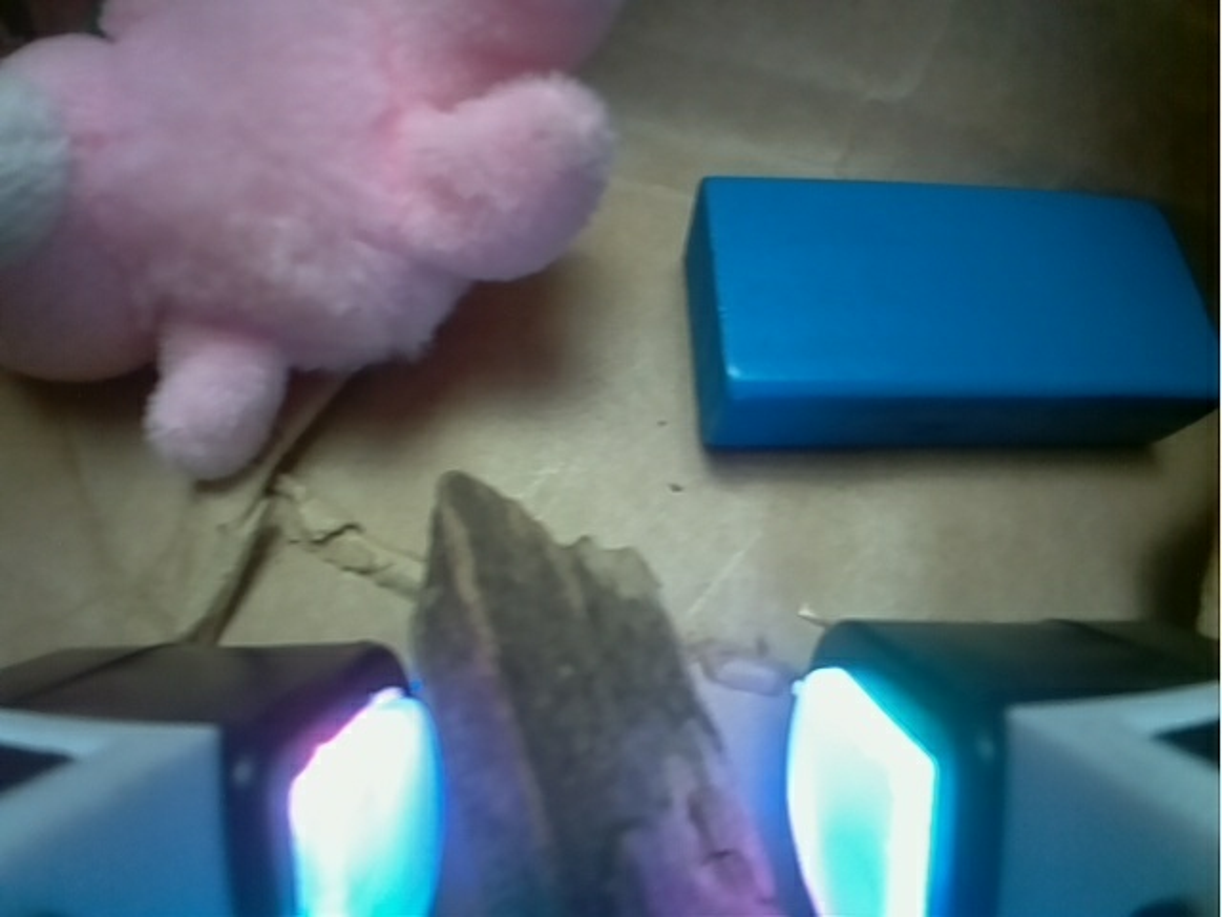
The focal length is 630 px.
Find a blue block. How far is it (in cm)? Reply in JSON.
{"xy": [871, 314], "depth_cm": 6.9}
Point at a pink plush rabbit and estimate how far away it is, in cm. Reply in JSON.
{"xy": [252, 190], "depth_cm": 5.3}
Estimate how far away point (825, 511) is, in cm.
7.7
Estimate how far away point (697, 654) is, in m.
0.070
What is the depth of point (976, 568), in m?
0.075
